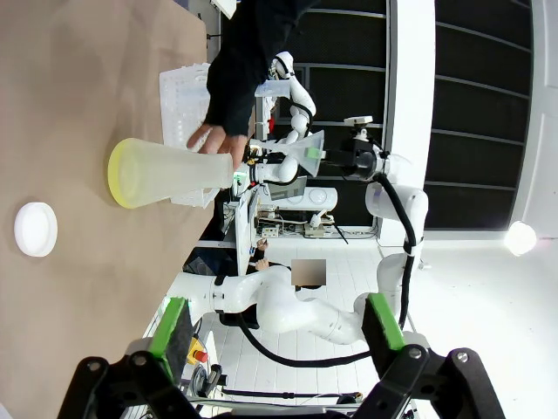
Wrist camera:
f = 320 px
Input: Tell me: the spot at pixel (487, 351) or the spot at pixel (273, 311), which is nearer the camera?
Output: Looks like the spot at pixel (273, 311).
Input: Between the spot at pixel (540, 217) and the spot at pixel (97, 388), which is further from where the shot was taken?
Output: Probably the spot at pixel (540, 217).
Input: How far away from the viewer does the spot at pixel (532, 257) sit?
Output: 4.32 m.
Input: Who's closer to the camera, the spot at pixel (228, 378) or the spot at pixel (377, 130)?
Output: Looks like the spot at pixel (228, 378).
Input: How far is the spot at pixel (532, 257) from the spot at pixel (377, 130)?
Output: Estimated: 3.69 m.
